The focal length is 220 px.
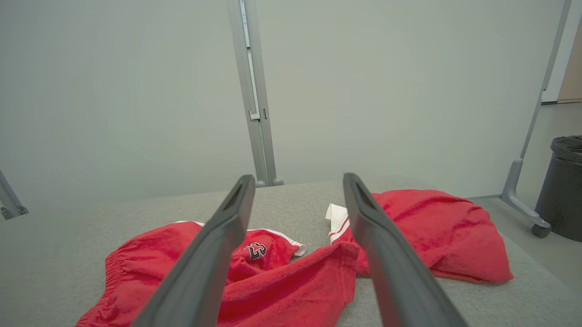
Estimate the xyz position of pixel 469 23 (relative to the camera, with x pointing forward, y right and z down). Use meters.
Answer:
(0.671, 0.553, -0.430)

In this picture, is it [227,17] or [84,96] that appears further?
[84,96]

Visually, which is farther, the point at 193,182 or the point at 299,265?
the point at 193,182

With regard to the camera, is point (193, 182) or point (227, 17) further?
point (193, 182)

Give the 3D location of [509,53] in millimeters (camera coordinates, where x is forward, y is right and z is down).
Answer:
(703, 721, -355)

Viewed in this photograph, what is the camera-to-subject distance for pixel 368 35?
68.1 centimetres

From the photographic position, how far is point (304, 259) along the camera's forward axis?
0.779 feet

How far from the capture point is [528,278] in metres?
0.26

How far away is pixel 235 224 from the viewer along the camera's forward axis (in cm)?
8.3

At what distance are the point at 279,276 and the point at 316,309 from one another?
47 millimetres

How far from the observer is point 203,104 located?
73.8 cm

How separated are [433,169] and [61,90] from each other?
1333mm

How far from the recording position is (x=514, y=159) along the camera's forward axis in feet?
2.77

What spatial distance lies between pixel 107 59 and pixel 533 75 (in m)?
1.40

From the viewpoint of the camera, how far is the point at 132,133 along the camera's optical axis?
762mm

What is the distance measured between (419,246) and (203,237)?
1.018ft

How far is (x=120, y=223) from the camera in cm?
43.1
